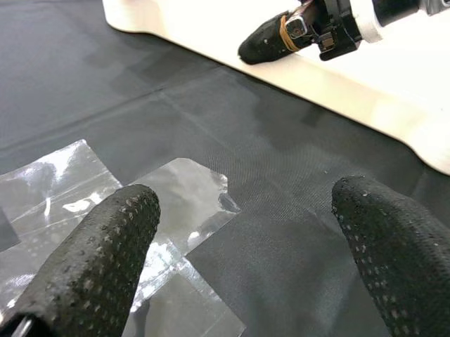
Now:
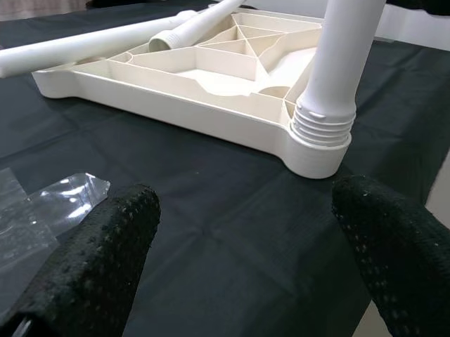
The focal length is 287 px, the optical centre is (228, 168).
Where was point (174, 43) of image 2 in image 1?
out of view
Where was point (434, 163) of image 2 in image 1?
out of view
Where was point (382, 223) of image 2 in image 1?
on the gripper
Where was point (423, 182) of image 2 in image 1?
out of view
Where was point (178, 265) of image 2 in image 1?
hidden
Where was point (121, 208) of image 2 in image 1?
on the gripper
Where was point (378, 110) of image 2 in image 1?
out of view
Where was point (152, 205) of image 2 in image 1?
on the gripper
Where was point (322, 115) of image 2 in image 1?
out of view
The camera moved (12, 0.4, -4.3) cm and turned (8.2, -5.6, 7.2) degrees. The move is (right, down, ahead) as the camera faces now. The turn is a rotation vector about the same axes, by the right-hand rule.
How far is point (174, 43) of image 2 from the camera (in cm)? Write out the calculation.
Match in image 1: out of view, so can't triangulate
Depth by eye ≈ 40.6 cm
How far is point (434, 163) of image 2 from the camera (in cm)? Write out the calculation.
Match in image 1: out of view, so can't triangulate
Depth by eye ≈ 28.0 cm
